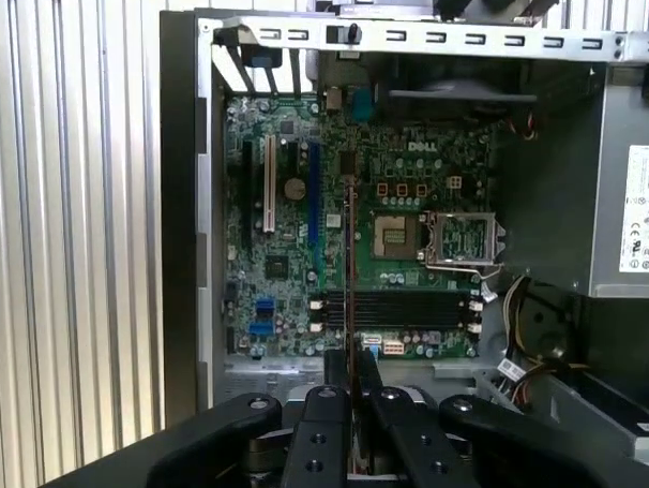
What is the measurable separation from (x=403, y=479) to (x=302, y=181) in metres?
0.324

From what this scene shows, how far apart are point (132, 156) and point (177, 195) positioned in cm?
19.9

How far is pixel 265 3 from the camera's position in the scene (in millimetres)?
388

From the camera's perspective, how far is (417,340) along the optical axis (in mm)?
400

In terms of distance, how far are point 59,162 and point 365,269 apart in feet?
1.020

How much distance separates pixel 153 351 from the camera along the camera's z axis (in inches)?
16.39

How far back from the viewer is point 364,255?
1.320 feet

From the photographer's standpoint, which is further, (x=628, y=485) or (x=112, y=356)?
(x=112, y=356)

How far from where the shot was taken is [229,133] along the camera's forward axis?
1.273ft

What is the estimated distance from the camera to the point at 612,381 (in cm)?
36.8

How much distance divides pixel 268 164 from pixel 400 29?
7.07 inches

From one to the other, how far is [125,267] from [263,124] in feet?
0.632

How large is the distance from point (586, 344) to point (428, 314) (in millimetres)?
160

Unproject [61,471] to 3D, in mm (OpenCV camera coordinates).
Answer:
(-269, 233, 423)

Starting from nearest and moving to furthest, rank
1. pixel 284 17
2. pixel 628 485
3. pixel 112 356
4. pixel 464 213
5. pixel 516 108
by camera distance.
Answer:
pixel 628 485 → pixel 284 17 → pixel 516 108 → pixel 464 213 → pixel 112 356

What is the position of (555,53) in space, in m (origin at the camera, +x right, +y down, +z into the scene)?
(0.129, -0.107, 0.237)

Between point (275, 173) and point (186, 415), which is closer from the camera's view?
point (186, 415)

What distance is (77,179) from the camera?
401 millimetres

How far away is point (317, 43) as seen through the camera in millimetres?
231

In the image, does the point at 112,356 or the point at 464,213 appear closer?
the point at 464,213

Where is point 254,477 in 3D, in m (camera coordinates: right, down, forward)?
(-0.017, 0.058, 0.103)

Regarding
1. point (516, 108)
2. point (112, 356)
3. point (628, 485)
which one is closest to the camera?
point (628, 485)

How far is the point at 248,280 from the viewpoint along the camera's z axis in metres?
0.401
